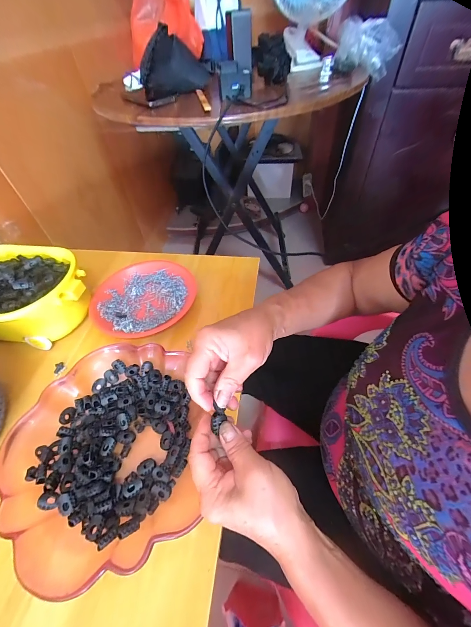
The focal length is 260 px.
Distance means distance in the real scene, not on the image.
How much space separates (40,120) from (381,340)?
1399 mm

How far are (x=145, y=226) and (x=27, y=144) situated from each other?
2.111 feet

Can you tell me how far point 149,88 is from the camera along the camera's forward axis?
2.294 ft

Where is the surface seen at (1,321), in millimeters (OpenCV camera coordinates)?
(-343, 12, 387)

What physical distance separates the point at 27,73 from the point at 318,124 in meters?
1.16

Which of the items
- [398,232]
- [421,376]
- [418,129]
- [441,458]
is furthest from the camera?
[398,232]

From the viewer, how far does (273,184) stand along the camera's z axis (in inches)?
57.81

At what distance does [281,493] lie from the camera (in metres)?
0.21

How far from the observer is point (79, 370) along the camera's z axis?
0.38 metres

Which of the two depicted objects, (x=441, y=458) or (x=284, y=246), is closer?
(x=441, y=458)

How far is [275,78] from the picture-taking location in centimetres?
60.4

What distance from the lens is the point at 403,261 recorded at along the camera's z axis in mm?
282

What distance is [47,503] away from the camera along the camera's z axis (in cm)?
29.2

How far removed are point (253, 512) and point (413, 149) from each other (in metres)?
1.08

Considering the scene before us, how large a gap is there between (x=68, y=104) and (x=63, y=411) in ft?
3.94

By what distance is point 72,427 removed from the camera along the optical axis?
352 mm

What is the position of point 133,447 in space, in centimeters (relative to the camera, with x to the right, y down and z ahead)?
(-13.7, 18.0, 35.3)

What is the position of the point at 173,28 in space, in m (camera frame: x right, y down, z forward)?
(-0.182, -0.846, 0.782)

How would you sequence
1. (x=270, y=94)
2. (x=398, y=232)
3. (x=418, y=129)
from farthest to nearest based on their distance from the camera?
1. (x=398, y=232)
2. (x=418, y=129)
3. (x=270, y=94)

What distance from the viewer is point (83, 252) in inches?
24.85

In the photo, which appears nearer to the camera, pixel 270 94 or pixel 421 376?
pixel 421 376

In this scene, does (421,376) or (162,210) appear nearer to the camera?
(421,376)

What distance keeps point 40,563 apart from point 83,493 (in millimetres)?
60
